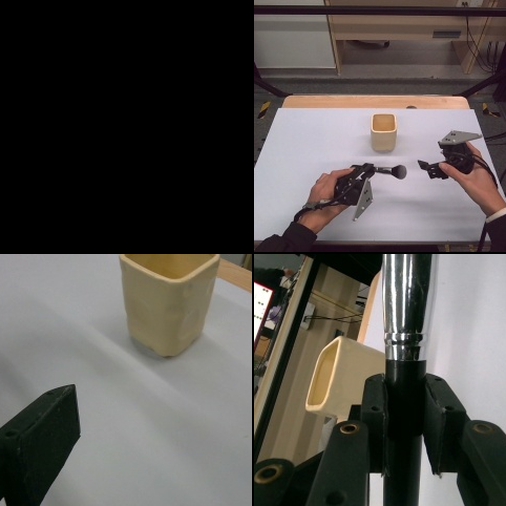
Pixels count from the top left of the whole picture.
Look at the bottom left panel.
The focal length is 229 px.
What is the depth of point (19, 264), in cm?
41.5
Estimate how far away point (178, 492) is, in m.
0.207
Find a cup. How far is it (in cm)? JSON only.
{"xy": [169, 301], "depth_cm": 21.7}
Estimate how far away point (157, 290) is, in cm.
21.3
